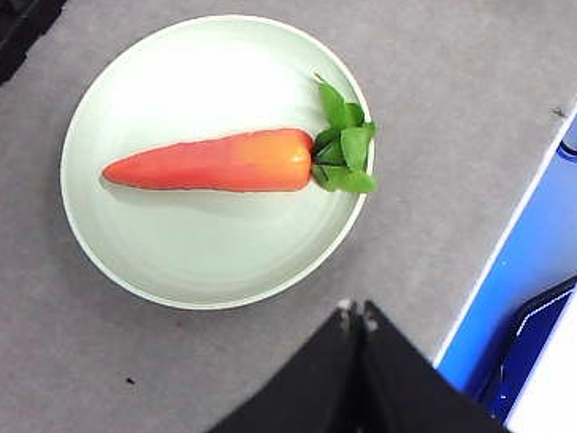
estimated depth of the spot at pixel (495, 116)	46.2cm
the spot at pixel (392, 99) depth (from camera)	47.7cm
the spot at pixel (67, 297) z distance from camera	47.5cm
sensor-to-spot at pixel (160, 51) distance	49.2cm
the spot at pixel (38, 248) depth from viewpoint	48.7cm
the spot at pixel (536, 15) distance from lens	47.7cm
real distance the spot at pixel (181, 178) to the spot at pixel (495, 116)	20.7cm
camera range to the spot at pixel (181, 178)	46.0cm
